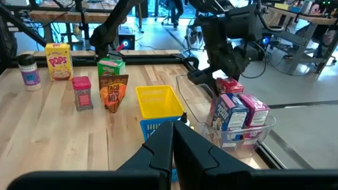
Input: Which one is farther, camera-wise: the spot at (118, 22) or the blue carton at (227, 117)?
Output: The spot at (118, 22), I'd say.
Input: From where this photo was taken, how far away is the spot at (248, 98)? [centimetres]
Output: It's roughly 47.5cm from the lens.
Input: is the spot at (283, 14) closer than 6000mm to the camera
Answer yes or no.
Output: Yes.
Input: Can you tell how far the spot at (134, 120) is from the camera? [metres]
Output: That's 0.557m.
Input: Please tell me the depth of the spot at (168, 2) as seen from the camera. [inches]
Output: Estimated at 158.4in.
